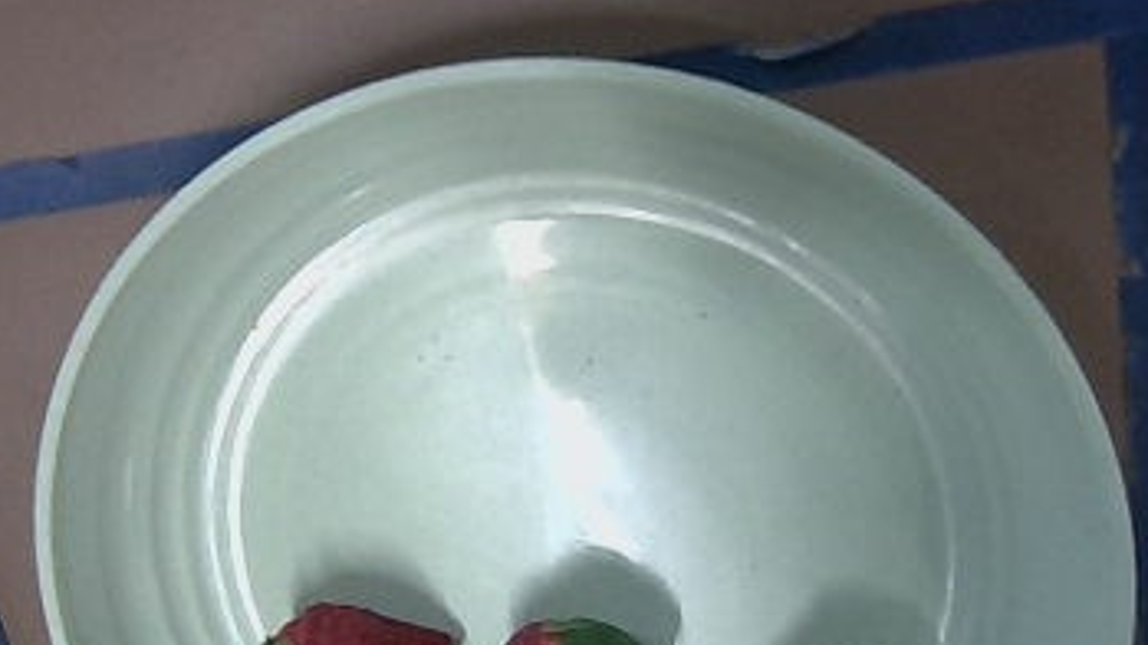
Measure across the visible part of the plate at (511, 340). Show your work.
Real size ≈ 19.3 cm
Edge pixels: (41, 557), (1129, 557)
Apparent size = 1129 − 41 = 1088 px
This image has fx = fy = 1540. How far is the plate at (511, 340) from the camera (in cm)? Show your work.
Depth = focal length × real size / apparent size = 1540 × 19.3 / 1088 = 27.3 cm
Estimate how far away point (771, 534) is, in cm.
28.5
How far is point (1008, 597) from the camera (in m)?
0.277
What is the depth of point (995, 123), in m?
0.258
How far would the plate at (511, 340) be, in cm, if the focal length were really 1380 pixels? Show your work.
Depth = focal length × real size / apparent size = 1380 × 19.3 / 1088 = 24.5 cm
